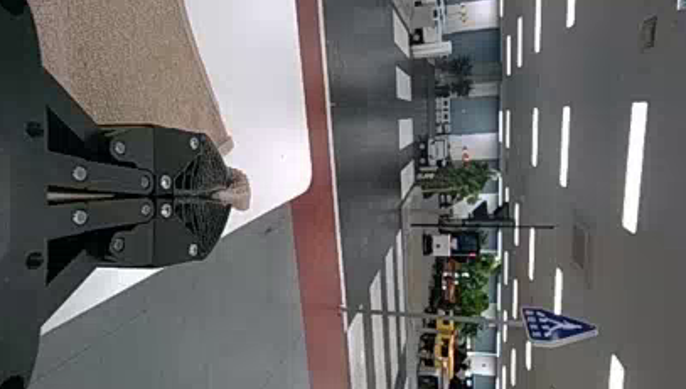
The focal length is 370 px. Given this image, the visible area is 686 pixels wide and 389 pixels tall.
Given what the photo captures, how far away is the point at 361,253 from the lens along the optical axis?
4107 mm

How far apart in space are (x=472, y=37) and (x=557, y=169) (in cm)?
939.6

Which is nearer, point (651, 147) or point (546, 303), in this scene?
point (651, 147)

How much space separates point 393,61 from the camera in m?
6.298

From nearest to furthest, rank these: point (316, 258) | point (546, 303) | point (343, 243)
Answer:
point (316, 258)
point (343, 243)
point (546, 303)

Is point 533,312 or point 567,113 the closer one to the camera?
point 533,312

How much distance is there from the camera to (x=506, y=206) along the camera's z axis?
6.206 meters

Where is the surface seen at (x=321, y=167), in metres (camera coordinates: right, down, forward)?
(-0.173, -0.217, 2.953)

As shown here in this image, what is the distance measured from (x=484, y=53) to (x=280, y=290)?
14252mm

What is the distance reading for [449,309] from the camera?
10076 millimetres

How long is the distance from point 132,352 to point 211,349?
0.439 metres

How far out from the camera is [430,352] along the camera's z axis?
25.589ft

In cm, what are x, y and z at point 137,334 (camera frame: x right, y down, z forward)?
(-71.1, 48.5, 127.7)

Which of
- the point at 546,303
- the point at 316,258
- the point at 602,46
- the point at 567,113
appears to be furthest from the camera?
the point at 546,303

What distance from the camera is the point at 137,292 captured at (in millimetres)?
1279

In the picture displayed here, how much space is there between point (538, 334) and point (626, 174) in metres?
2.082

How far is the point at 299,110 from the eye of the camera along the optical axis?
0.609 meters

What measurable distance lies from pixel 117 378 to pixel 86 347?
175 millimetres

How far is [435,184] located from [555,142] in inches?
115.93

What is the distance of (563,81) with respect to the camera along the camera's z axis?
18.860 ft

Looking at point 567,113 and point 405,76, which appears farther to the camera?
point 405,76

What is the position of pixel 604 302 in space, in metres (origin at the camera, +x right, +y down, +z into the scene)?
(3.042, 1.256, 4.141)

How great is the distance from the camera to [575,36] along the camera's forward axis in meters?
5.168
